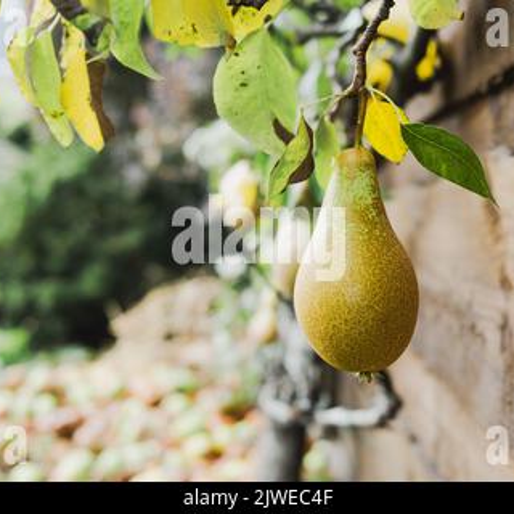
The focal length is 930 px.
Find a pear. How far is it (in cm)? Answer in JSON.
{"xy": [355, 275], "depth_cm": 45.5}
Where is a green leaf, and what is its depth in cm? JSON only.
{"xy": [257, 90], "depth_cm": 47.6}
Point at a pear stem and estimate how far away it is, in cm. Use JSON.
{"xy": [360, 118], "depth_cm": 46.2}
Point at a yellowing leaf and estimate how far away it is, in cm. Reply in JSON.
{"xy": [79, 90], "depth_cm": 49.8}
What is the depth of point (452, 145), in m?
0.450
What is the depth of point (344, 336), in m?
0.454
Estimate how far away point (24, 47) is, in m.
0.489
